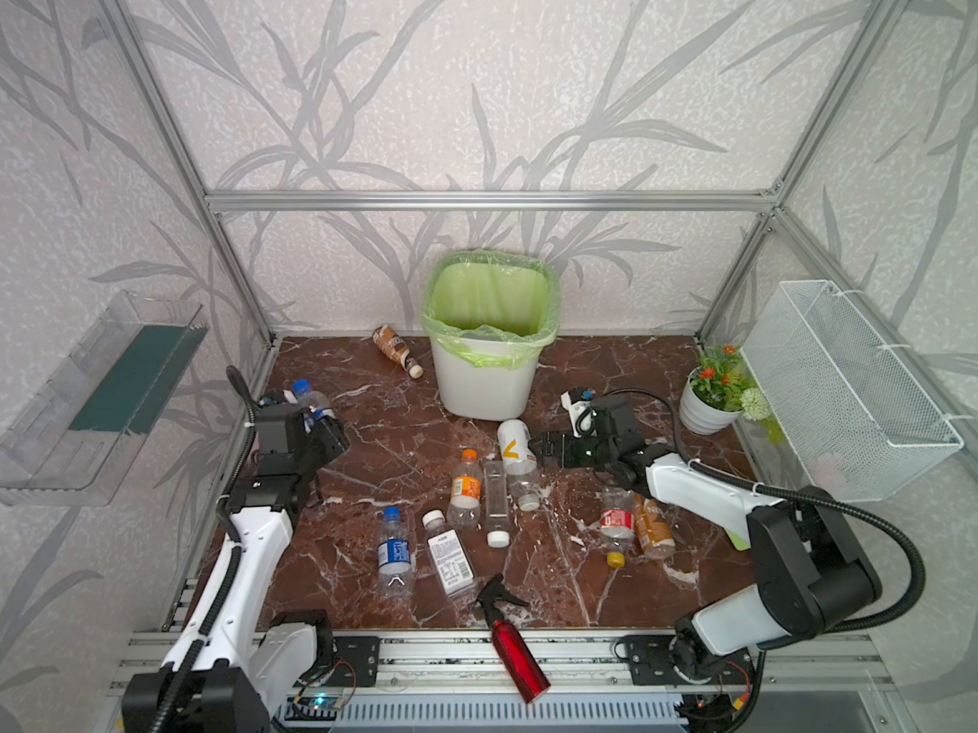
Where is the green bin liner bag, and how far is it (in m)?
(496, 310), 1.063 m
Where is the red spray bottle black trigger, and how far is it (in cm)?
(526, 674), 72.3 cm
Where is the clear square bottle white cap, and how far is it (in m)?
(496, 509), 0.862 m
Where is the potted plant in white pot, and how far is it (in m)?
(720, 389), 0.941 m
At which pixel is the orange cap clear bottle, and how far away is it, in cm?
(464, 512), 85.8 cm
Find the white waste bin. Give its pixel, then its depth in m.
(468, 388), 0.975 m
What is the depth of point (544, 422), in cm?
106.2
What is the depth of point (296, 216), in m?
1.019
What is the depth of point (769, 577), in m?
0.471
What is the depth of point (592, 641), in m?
0.784
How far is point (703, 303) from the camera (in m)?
1.217
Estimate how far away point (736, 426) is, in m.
1.112
